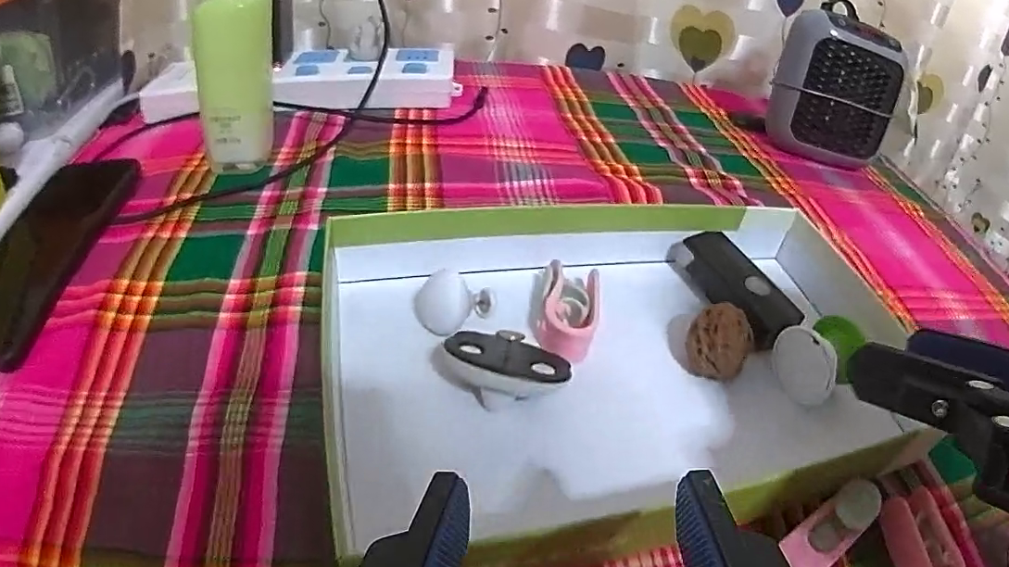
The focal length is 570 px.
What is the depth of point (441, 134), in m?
0.352
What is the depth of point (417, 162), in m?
0.320
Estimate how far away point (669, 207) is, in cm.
26.6
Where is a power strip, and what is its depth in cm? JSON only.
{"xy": [317, 76], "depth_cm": 35.3}
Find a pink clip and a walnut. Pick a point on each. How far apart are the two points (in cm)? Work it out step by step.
Pink clip: at (569, 310), depth ≈ 22.9 cm
Walnut: at (718, 344), depth ≈ 22.3 cm
Difference in the image plane ≈ 6.1 cm
Depth difference = 22.9 − 22.3 = 0.6 cm
Distance = √(difference in the image plane² + depth difference²) = √(6.1² + 0.6²) = 6.1 cm
